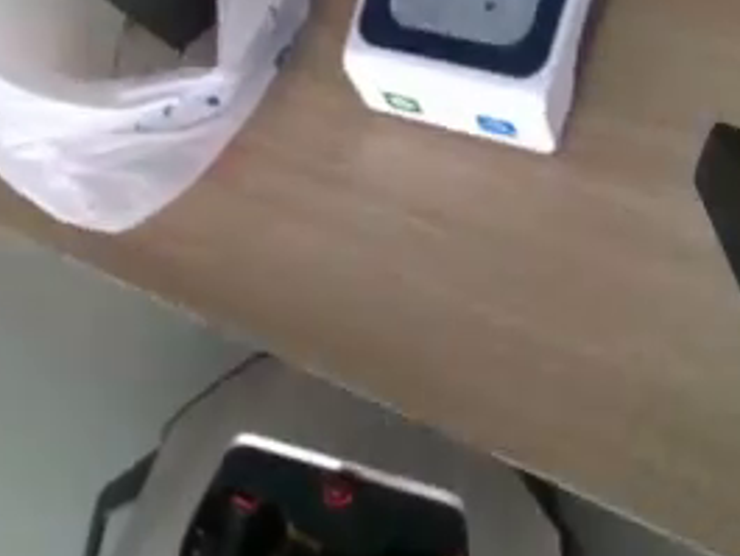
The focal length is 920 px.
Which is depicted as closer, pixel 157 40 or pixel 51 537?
pixel 157 40

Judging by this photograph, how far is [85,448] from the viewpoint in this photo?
4.179 feet

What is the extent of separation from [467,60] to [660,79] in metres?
0.096

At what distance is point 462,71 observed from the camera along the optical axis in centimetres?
38.2

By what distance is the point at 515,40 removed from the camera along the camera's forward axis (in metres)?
0.378

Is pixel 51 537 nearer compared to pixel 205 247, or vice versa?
pixel 205 247

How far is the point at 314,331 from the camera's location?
0.447 metres

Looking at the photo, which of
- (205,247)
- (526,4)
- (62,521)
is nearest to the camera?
(526,4)

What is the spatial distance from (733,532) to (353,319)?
18.0 cm

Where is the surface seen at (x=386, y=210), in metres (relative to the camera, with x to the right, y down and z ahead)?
(0.007, -0.033, 0.445)

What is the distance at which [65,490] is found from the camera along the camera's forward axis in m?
1.276

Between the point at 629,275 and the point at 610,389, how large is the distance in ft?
0.164

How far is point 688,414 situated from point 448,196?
0.456 ft

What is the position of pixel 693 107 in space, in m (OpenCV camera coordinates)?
(0.141, -0.076, 0.413)

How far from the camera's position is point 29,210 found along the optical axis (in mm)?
501

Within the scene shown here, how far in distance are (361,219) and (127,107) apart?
12.6cm

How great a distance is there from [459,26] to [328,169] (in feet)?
0.346

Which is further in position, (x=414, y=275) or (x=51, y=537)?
(x=51, y=537)

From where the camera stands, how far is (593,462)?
0.406 m

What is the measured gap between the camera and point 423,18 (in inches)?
15.37

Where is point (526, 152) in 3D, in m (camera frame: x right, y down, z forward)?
(0.072, -0.059, 0.430)

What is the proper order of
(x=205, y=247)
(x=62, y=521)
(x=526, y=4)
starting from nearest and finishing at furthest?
1. (x=526, y=4)
2. (x=205, y=247)
3. (x=62, y=521)

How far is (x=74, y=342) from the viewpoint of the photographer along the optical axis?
1301mm
